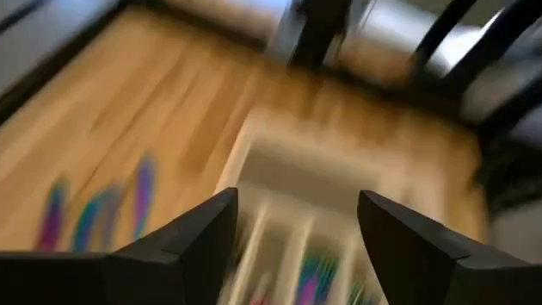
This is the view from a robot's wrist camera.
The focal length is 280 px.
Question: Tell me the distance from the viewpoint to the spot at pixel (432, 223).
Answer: 7.5 centimeters

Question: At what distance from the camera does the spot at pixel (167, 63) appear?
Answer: 49.6 centimeters

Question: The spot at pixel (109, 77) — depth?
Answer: 45.6 centimeters

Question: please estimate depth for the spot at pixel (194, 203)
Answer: 37.7 centimeters

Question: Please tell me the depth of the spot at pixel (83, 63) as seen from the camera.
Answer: 46.0 centimeters

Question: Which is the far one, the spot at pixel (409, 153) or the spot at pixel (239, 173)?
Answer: the spot at pixel (409, 153)

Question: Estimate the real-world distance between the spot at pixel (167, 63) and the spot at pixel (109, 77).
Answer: 9.6 centimeters

